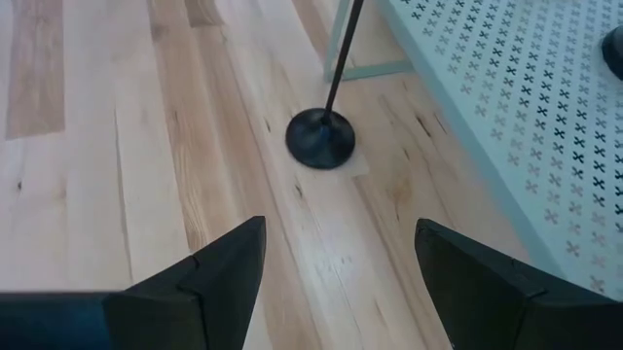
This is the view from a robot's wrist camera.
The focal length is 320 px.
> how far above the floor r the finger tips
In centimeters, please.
15.4
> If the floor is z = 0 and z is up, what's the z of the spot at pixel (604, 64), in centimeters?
13.0
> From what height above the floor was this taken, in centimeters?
25.7
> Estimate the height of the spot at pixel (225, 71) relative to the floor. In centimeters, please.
0.0
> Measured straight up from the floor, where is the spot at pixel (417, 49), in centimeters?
13.0
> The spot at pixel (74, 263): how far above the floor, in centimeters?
0.0
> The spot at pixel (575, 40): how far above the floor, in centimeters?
13.1
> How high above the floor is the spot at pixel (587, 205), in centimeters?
13.1
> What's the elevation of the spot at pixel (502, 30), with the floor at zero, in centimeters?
13.2
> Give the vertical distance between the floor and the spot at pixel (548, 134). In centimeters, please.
13.1
